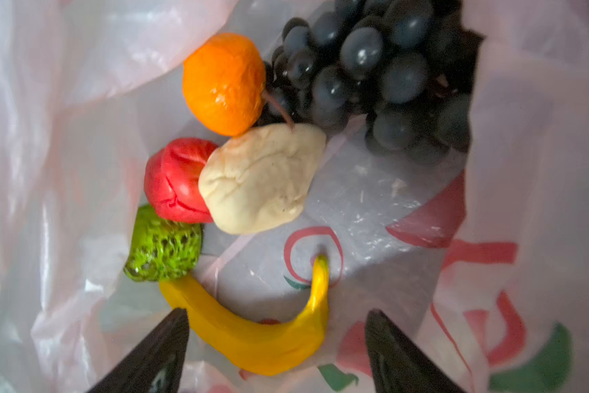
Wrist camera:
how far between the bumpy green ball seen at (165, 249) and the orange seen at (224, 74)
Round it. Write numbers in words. Fourteen centimetres
